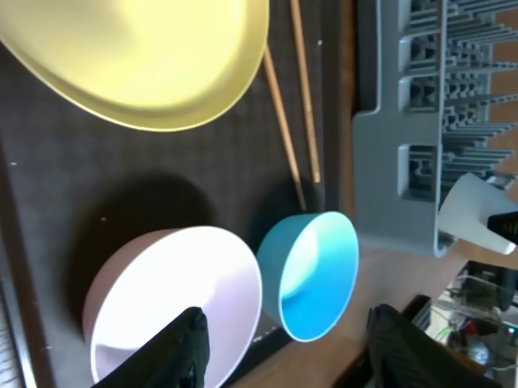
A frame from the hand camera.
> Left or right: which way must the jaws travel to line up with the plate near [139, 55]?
My answer: left.
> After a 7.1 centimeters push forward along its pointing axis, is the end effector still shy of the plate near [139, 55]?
Yes.
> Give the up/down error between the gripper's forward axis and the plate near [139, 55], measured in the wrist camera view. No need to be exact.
Roughly 5 centimeters up.
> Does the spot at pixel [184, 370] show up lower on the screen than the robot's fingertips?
Yes.
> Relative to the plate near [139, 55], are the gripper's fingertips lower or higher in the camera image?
The gripper's fingertips are lower in the camera image.
